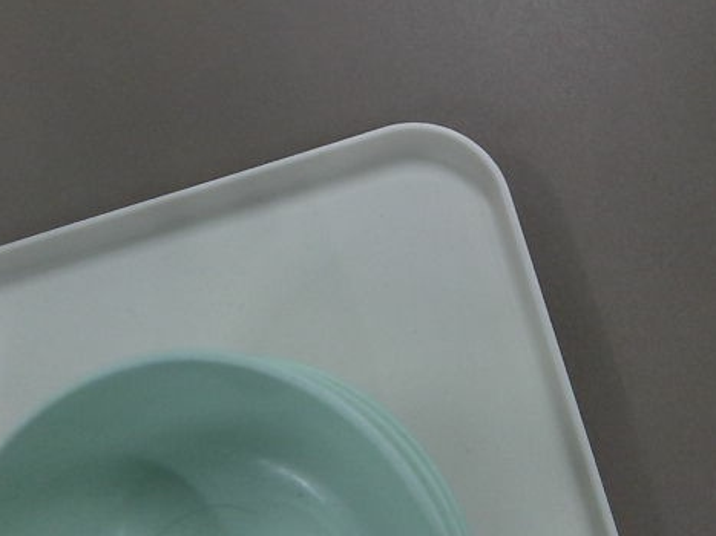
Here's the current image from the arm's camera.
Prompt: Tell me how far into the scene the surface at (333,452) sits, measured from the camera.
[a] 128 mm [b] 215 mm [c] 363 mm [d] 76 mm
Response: b

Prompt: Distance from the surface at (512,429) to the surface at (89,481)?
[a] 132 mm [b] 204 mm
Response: a

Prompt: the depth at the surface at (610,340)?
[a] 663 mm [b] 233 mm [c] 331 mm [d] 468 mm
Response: b

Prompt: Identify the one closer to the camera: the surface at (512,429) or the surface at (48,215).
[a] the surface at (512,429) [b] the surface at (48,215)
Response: a

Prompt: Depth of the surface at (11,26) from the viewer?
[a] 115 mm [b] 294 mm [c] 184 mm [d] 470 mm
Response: b

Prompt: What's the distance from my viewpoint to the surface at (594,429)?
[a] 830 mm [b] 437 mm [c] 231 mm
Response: c

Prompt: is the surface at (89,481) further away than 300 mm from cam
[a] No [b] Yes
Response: a

